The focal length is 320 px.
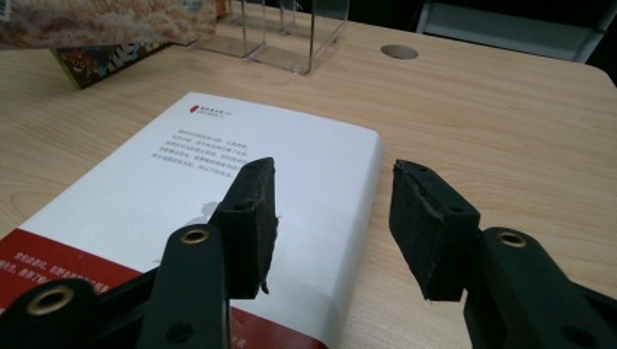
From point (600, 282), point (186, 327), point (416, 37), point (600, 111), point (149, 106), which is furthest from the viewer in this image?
point (416, 37)

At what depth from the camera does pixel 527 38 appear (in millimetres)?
1530

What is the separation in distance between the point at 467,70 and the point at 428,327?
0.334m

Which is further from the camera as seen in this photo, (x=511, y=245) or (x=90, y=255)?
(x=90, y=255)

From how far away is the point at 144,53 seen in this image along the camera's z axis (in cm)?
36.4

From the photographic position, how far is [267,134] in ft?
0.668

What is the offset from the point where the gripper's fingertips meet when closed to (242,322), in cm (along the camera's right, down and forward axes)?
(-3.3, 4.8, 0.5)

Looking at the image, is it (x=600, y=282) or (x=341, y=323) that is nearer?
(x=341, y=323)

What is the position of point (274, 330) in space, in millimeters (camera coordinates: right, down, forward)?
(-12, 57, 115)

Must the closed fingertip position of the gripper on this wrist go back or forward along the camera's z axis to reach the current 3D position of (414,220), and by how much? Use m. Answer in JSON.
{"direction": "back", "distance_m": 0.028}

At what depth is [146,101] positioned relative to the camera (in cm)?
29.8

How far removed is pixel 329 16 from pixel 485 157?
0.221 m

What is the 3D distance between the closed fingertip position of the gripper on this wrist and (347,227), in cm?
4.6

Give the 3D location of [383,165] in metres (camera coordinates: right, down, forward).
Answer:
(0.059, -0.007, 0.246)

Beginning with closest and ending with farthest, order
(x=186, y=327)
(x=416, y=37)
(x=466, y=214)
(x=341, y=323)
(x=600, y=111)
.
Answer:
(x=186, y=327) < (x=466, y=214) < (x=341, y=323) < (x=600, y=111) < (x=416, y=37)

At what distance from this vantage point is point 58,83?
31.5 cm

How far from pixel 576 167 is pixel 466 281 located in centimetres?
25.7

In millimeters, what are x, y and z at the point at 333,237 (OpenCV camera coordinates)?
(12, 30, 148)

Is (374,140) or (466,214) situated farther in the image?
(374,140)

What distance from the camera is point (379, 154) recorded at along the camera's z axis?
201 millimetres

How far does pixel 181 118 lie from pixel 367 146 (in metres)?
0.126

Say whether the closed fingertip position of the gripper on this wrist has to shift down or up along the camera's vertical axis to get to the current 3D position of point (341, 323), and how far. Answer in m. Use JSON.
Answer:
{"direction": "down", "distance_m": 0.055}

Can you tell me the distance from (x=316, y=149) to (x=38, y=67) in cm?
34.3

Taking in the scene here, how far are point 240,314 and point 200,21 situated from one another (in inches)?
12.61

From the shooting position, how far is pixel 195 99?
23.2 cm

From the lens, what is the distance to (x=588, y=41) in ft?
4.617

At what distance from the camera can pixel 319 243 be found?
14.6 centimetres
